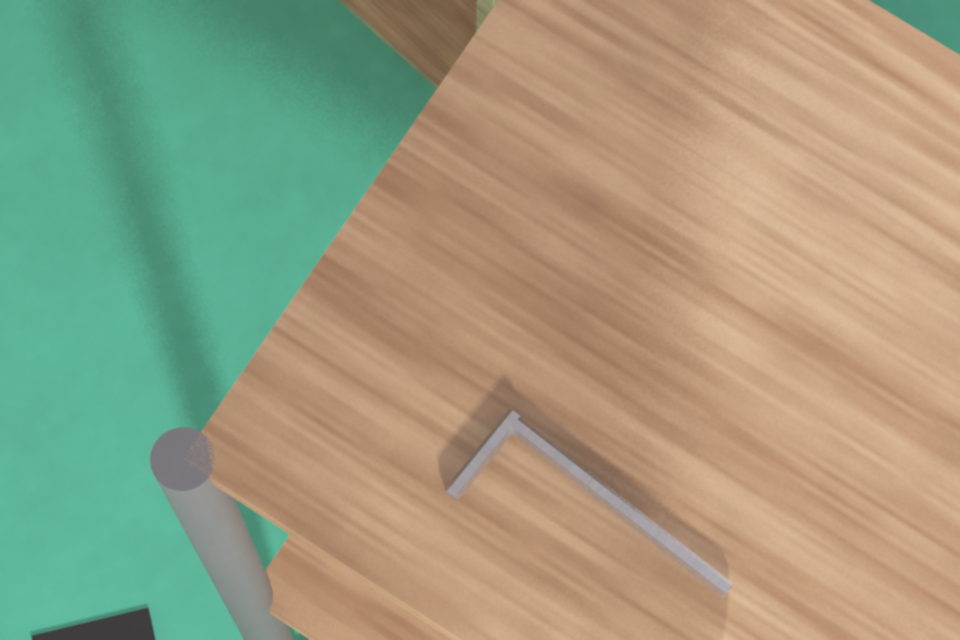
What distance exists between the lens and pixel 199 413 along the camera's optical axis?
1.405 m

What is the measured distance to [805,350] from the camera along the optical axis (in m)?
0.842

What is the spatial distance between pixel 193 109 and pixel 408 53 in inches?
4.47

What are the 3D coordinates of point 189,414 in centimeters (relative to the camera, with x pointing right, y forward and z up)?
(-14.5, 140.5, -4.7)

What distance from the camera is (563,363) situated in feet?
2.756

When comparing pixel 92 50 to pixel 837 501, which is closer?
pixel 837 501

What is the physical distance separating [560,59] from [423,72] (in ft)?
1.910

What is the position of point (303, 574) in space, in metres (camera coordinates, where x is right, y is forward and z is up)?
(-0.069, 1.098, -0.099)

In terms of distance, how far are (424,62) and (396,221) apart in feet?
1.965

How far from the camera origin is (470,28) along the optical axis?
1.445m

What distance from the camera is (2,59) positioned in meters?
1.449

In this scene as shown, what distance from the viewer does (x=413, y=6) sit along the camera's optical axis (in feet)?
4.750

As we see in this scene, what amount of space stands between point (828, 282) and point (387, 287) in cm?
13.2

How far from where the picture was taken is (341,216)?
1430 mm

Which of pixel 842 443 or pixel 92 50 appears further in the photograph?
pixel 92 50

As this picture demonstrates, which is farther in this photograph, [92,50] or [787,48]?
[92,50]

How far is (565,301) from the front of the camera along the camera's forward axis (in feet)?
2.771

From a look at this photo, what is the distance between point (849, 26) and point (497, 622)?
0.213 meters

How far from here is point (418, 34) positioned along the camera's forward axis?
144.4cm

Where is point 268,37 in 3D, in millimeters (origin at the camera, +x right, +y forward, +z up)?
(-109, 1453, 145)

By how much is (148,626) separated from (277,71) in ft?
0.958
